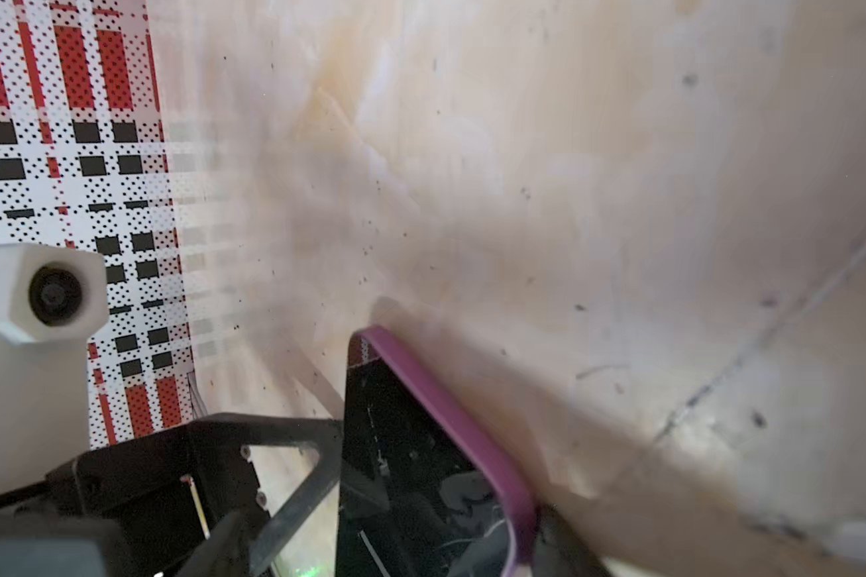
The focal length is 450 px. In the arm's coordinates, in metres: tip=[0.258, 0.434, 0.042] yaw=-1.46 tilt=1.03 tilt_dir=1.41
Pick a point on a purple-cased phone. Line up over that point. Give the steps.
Purple-cased phone: at (516, 499)
Where the gripper would land: (461, 500)
Offset right in the image ≈ 0.013 m
Offset up in the image ≈ 0.008 m
Image right, in the arm's axes = (cos(yaw), sin(yaw)) = (cos(-1.46), sin(-1.46)) = (0.111, -0.994)
Image up, in the arm's axes = (-sin(yaw), cos(yaw)) = (0.994, 0.111)
Move = offset right × image right + offset up × image up = 0.013 × (0.111, -0.994) + 0.008 × (0.994, 0.111) = (0.009, -0.012) m
New position = tip + move = (0.258, 0.434) + (0.009, -0.012) = (0.267, 0.422) m
Length of the move = √(0.009² + (-0.012)²) = 0.015 m
Already lined up (within 0.02 m)? 0.015 < 0.02, so yes
